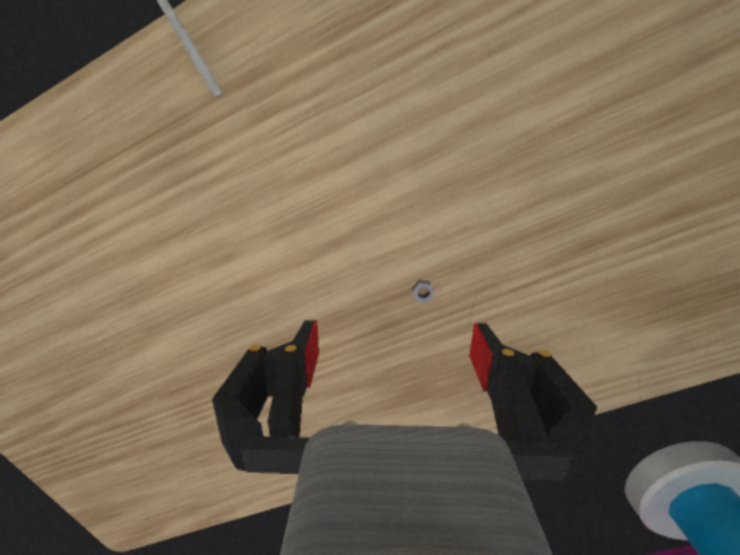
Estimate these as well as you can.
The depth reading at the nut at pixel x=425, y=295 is 231 mm.
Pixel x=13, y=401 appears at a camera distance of 284 mm.
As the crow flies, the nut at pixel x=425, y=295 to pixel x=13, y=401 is 347 mm.
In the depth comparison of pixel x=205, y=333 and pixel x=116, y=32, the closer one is pixel x=116, y=32.
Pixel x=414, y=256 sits 224 mm from the camera.
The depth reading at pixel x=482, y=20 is 175 mm.
